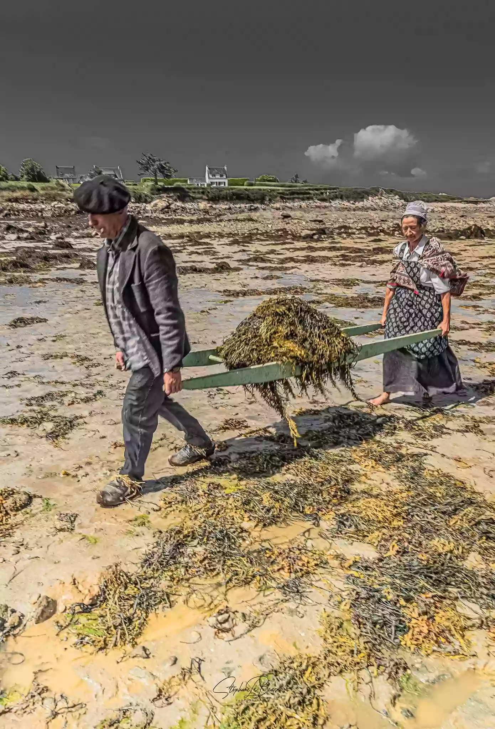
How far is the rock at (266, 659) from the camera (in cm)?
245.7
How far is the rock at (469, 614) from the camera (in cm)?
275.2
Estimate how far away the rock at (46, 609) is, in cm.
275.6
